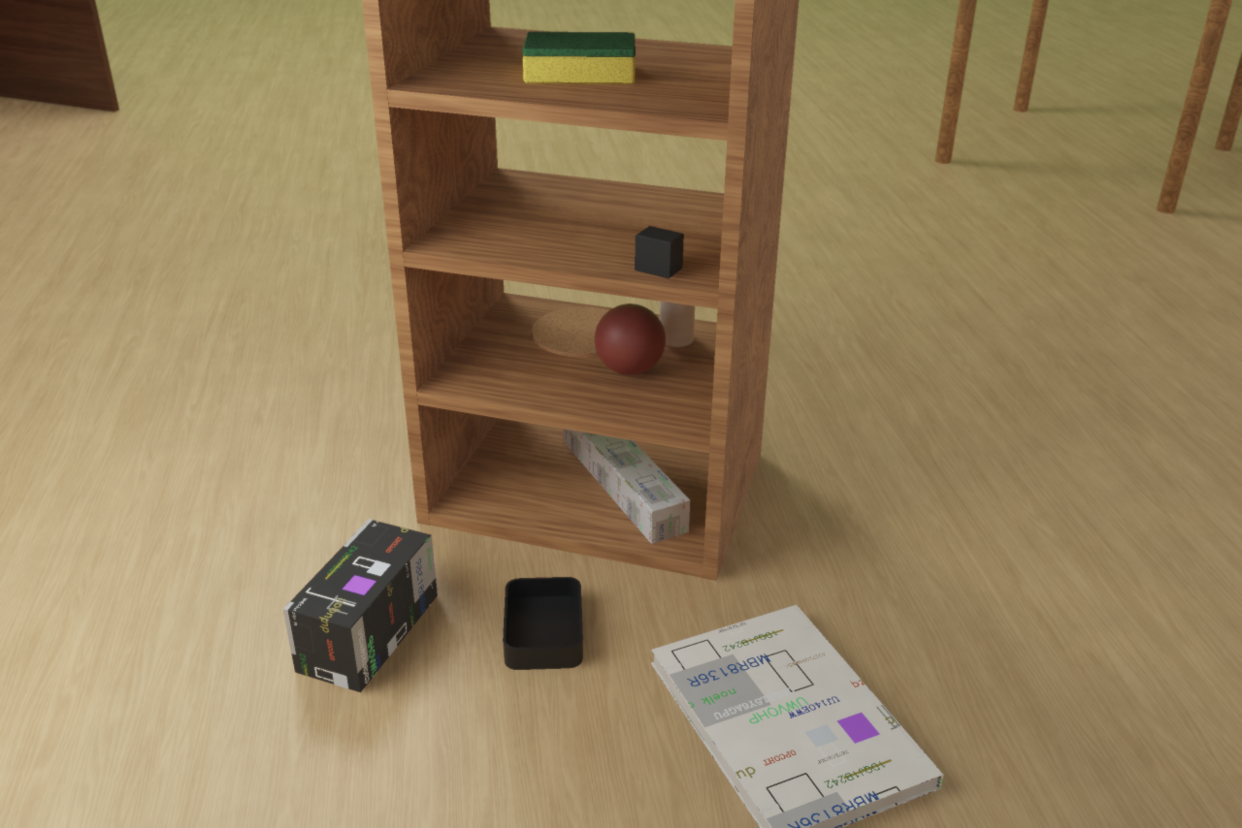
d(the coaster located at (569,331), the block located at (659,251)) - 24.0 cm
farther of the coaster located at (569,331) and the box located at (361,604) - the coaster
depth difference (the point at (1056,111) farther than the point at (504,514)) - 117.5 cm
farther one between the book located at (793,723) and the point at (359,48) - the point at (359,48)
